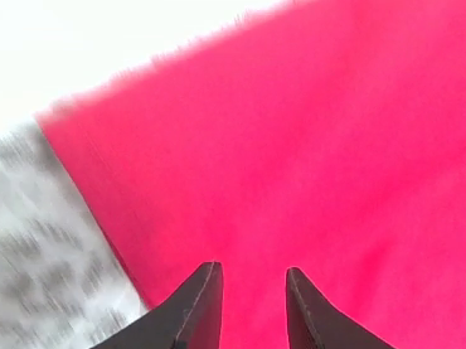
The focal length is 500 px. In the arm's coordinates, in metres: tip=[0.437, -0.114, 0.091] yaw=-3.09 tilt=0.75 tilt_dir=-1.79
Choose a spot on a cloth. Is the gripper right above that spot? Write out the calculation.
Cloth: at (436, 135)
Where the gripper would land: (213, 231)
Error right in the image ≈ 0.106 m
Error up in the image ≈ 0.042 m
Image right, in the arm's axes = (cos(yaw), sin(yaw)) = (cos(-3.09), sin(-3.09)) = (-0.999, -0.052)
Image up, in the arm's axes = (-sin(yaw), cos(yaw)) = (0.052, -0.999)
Move = error right × image right + error up × image up = 0.106 × (-0.999, -0.052) + 0.042 × (0.052, -0.999) = (-0.104, -0.047) m
Goal = tip + move = (0.437, -0.114) + (-0.104, -0.047) = (0.333, -0.161) m
Distance to move = √((-0.104)² + (-0.047)²) = 0.114 m
Lined up (within 0.02 m)? 0.114 ≥ 0.02, so no
